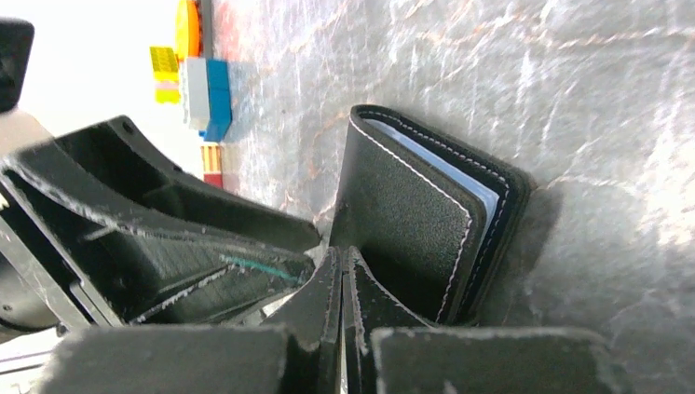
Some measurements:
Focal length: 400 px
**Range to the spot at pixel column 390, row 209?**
12.7 centimeters

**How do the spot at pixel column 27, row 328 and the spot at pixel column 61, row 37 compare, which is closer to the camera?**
The spot at pixel column 27, row 328

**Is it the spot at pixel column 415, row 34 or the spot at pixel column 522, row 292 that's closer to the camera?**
The spot at pixel column 522, row 292

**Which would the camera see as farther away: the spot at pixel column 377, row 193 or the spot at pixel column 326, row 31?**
The spot at pixel column 326, row 31

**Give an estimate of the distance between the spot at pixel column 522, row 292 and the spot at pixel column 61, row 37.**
72.6 centimeters

